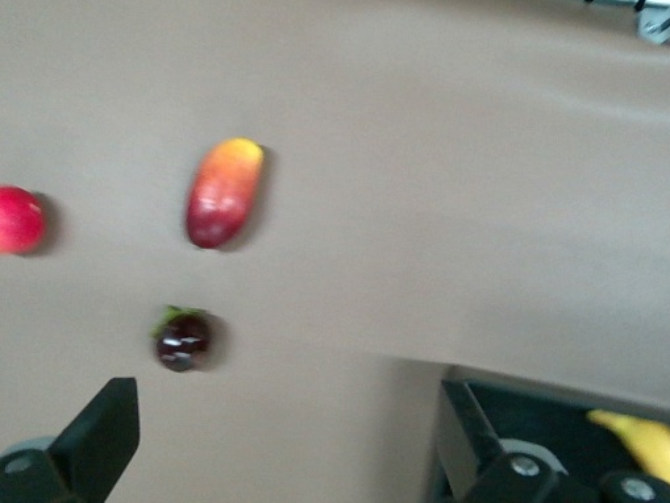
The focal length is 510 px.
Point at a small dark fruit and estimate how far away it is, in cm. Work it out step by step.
Pixel: (182, 333)
Opposite edges: (178, 370), (185, 309)
Span in the image = √((185 − 178)² + (370 − 309)²) = 61 px
Actual span ≈ 6.1 cm
Distance = focal length × actual span ÷ span in the image = 510 × 6.1 ÷ 61 = 51.0 cm
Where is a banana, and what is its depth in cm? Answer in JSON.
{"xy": [653, 444], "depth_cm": 47.2}
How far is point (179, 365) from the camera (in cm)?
50.7
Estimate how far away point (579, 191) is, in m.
0.521
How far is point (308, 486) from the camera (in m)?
0.530
